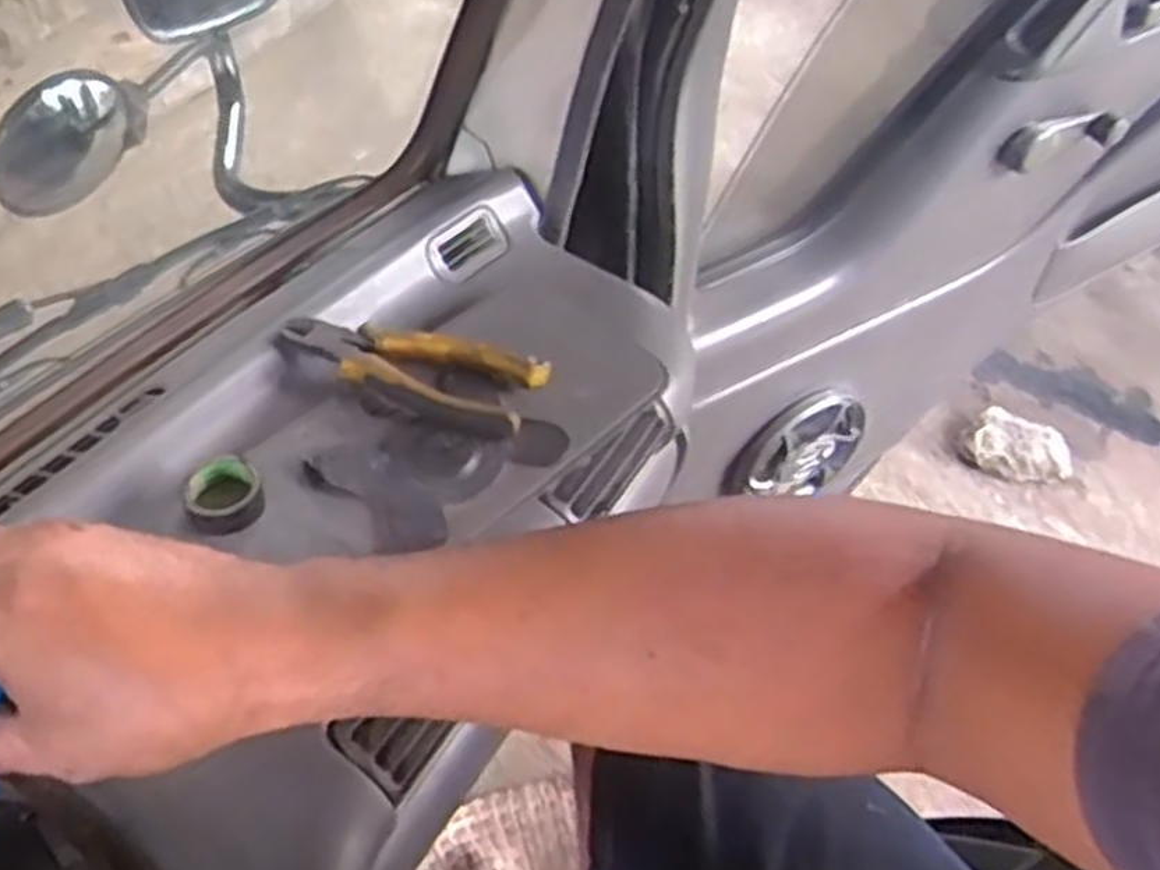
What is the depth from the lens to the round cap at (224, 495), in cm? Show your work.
Opposite edges: (183, 497), (264, 497)
True size parallel to the image plane ≈ 4.2 cm
Apparent size = 264 − 183 = 81 px
Focal length ≈ 1080 px
Depth = focal length × true size ÷ apparent size = 1080 × 4.2 ÷ 81 = 56.0 cm
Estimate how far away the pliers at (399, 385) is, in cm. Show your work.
Opposite edges: (284, 353), (513, 410)
True size parallel to the image plane ≈ 13.7 cm
Apparent size = √((513 − 284)² + (410 − 353)²) = 236 px
Depth = focal length × true size ÷ apparent size = 1080 × 13.7 ÷ 236 = 62.7 cm
